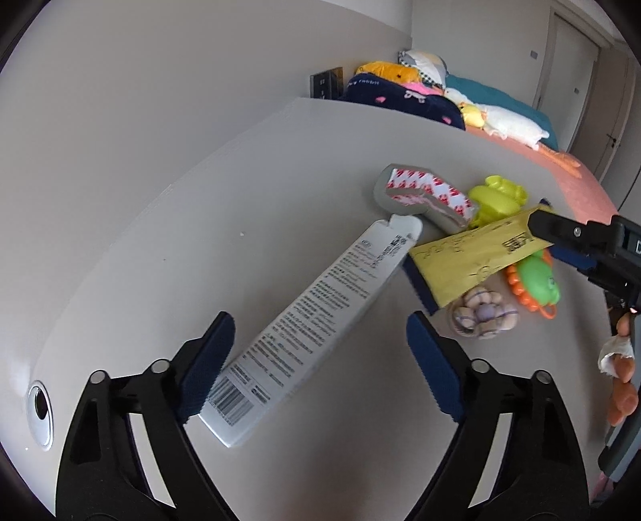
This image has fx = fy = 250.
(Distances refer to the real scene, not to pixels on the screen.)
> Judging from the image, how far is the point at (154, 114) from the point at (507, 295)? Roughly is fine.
I'd say 34 centimetres.
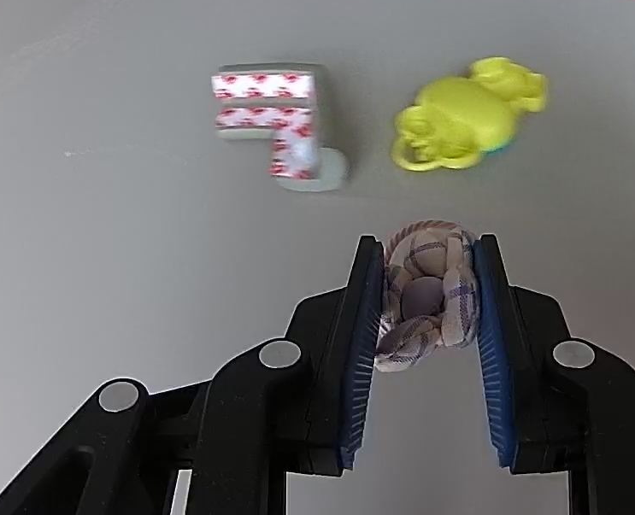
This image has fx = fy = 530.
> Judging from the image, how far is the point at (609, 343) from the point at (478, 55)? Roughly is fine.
I'd say 19 centimetres.
